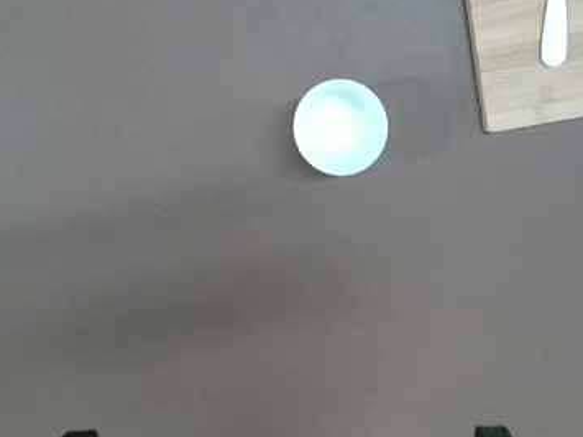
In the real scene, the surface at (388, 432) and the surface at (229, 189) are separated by 29.4 centimeters, point to point.
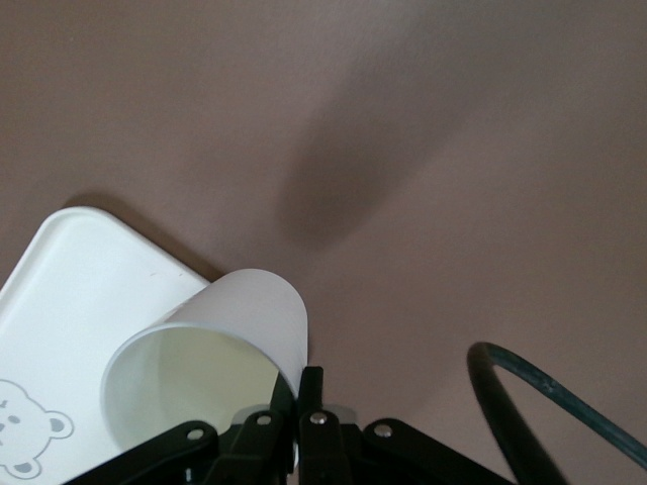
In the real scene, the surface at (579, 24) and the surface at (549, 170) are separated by 9.0 centimeters, point to point.
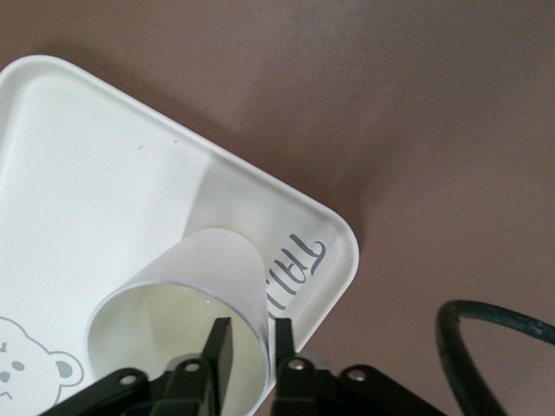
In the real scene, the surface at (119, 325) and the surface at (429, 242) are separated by 17.0 centimeters, point to point.
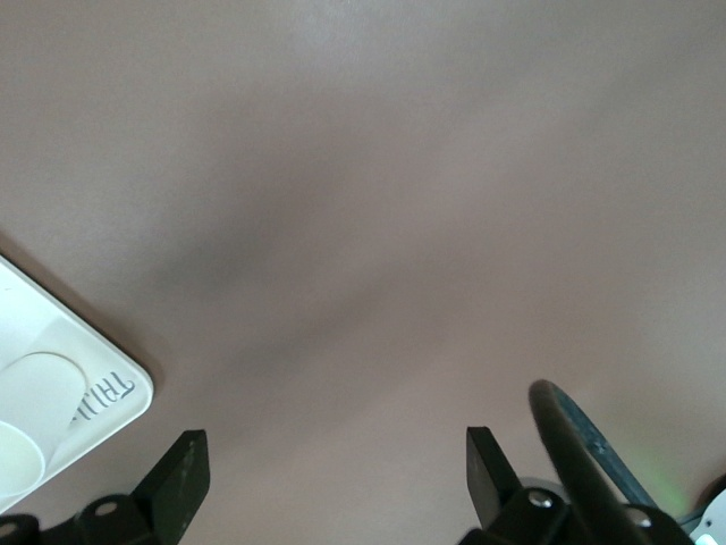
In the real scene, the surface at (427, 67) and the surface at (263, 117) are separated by 11.4 centimeters, point to point.
